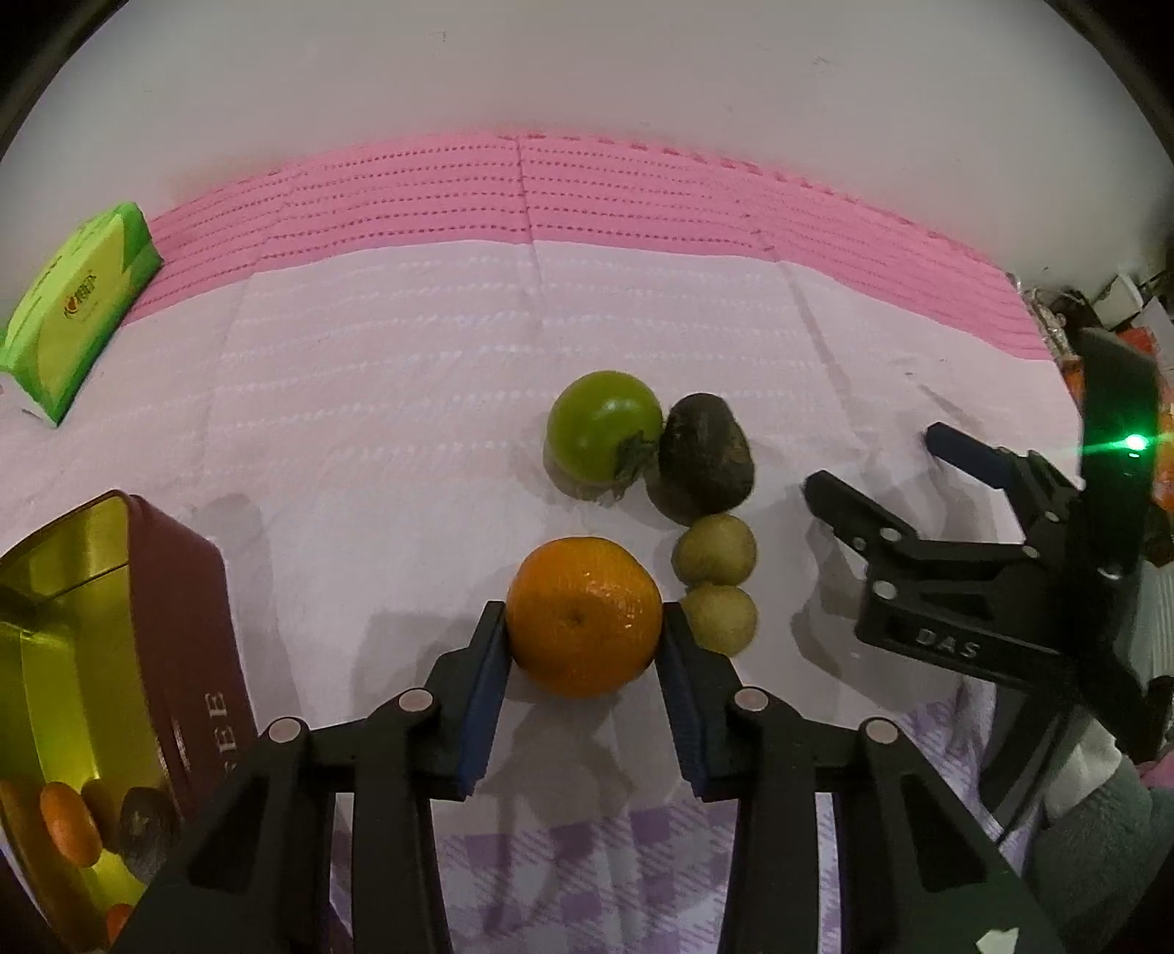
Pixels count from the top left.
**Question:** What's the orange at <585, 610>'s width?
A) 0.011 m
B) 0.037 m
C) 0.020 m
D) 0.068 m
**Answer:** B) 0.037 m

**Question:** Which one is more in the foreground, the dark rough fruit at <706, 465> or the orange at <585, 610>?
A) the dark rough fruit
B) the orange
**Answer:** B) the orange

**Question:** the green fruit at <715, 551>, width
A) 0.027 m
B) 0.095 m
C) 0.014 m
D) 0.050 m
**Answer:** A) 0.027 m

